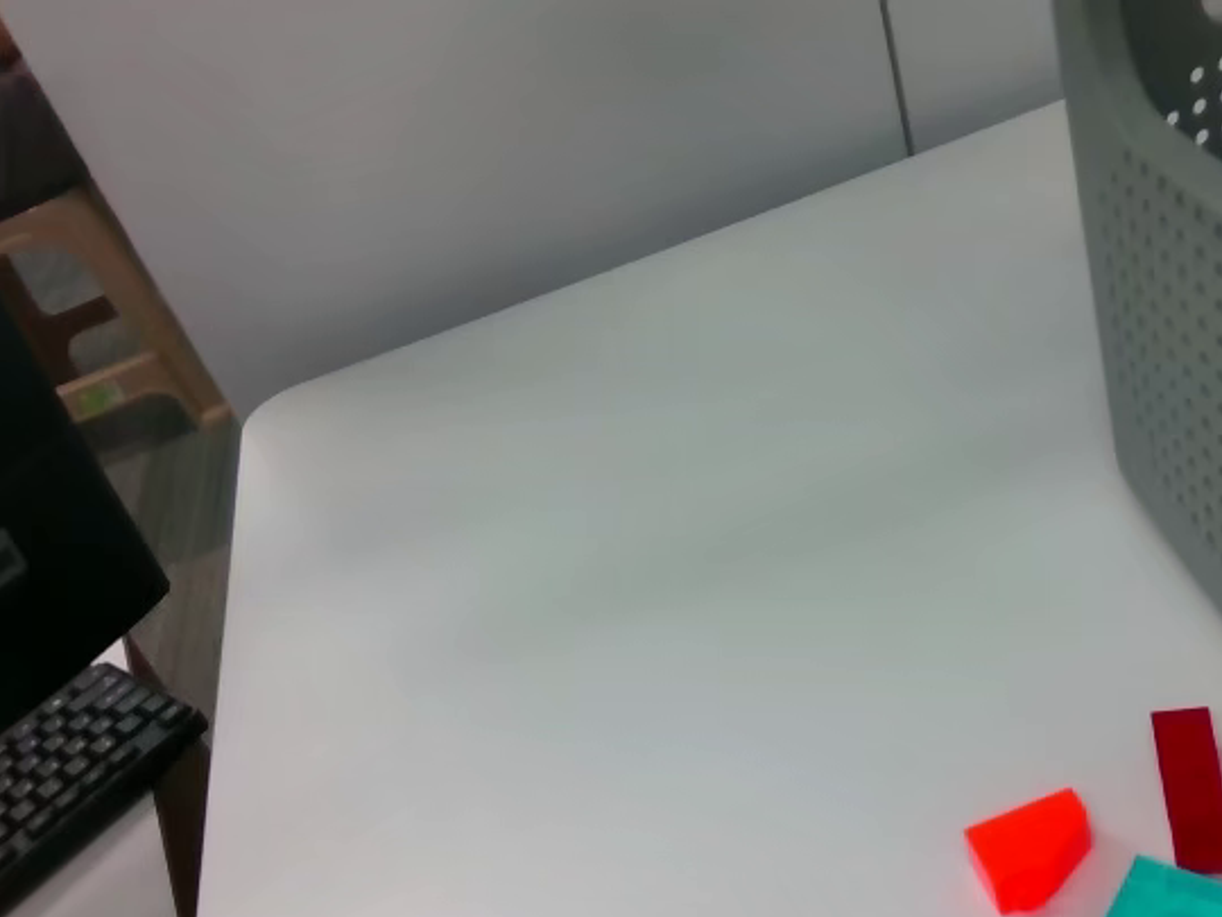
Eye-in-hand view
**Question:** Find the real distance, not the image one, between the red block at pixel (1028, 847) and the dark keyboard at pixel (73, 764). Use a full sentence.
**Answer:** The 3D distance between the red block at pixel (1028, 847) and the dark keyboard at pixel (73, 764) comes to 657 millimetres.

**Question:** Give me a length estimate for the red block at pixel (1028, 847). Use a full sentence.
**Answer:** Physically, the red block at pixel (1028, 847) is about 32 millimetres in length.

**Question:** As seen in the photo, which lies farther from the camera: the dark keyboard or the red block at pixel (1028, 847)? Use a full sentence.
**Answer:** As for the dark keyboard and the red block at pixel (1028, 847), the farther away is the dark keyboard.

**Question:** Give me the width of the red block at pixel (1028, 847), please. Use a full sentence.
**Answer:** Width-wise, the red block at pixel (1028, 847) comes in at 23 millimetres.

